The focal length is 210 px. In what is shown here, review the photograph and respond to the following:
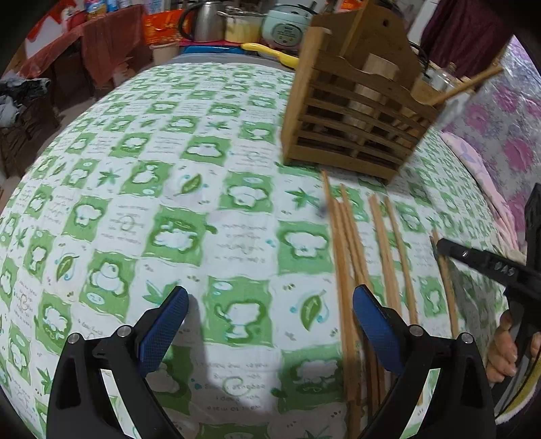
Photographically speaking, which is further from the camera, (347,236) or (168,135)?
(168,135)

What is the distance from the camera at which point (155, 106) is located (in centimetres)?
22.1

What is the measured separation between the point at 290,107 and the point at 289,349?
0.680 feet

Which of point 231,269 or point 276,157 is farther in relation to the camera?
point 276,157

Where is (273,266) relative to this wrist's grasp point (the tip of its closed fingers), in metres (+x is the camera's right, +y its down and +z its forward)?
(0.002, -0.011, 0.008)

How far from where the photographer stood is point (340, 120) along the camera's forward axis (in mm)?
161

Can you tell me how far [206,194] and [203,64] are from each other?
17.77 inches

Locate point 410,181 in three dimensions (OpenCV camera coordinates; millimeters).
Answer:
(201, -71, 246)

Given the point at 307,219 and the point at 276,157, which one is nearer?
the point at 307,219

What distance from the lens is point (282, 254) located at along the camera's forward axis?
0.473 ft

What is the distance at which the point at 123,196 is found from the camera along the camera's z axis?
13.9 cm

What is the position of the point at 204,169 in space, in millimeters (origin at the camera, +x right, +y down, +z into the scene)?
(-59, -53, 171)

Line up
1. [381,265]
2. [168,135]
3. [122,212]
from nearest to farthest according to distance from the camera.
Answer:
[122,212] → [381,265] → [168,135]

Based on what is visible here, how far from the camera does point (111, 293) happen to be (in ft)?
0.33

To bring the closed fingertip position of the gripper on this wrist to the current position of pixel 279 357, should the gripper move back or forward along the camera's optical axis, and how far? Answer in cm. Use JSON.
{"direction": "back", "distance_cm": 2.3}

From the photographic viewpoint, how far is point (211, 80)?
0.30 meters

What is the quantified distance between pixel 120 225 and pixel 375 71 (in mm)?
254

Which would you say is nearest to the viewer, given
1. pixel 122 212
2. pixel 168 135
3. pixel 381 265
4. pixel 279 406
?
pixel 279 406

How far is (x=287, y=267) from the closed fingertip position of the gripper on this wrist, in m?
0.02

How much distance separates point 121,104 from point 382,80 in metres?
0.35

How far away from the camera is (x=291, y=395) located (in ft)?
0.31

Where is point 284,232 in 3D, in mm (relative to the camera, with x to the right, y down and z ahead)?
(9, 2, 154)

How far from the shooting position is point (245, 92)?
0.911 feet

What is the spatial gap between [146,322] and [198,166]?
13.8 cm

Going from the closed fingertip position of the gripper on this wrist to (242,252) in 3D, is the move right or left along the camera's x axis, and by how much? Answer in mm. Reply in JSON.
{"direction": "left", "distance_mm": 20}

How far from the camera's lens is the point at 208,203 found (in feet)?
0.50

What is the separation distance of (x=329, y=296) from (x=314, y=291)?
0.01m
